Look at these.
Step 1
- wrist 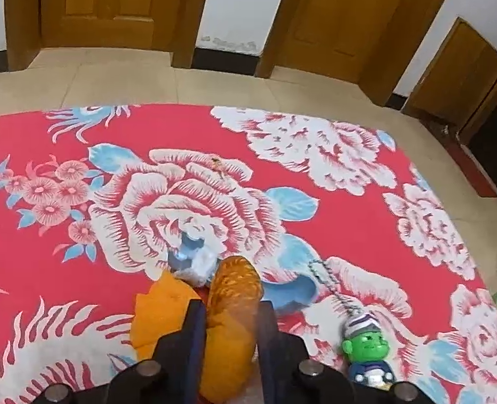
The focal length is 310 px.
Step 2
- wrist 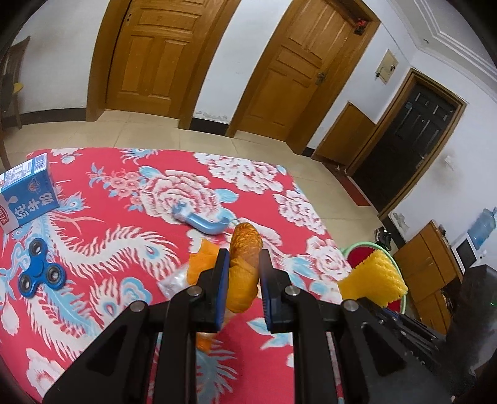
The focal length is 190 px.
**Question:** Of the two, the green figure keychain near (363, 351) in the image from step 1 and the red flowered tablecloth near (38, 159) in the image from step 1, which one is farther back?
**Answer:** the red flowered tablecloth

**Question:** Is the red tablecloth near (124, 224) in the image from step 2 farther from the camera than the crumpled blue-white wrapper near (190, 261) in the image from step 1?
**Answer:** yes

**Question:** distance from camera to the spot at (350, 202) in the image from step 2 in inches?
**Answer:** 76.2 in

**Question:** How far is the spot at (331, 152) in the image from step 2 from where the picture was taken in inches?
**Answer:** 89.5 in

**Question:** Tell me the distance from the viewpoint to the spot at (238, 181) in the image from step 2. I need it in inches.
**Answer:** 13.5 in

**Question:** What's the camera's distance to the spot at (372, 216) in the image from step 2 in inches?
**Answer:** 77.4 in

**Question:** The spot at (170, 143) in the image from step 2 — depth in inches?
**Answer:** 51.9 in

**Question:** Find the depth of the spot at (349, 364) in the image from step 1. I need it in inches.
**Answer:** 5.8 in

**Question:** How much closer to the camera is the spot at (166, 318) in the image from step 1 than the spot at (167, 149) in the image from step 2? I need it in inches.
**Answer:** 44.7 in

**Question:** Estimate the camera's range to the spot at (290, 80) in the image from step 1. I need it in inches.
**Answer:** 68.3 in

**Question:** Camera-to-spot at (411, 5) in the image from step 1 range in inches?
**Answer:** 59.0 in

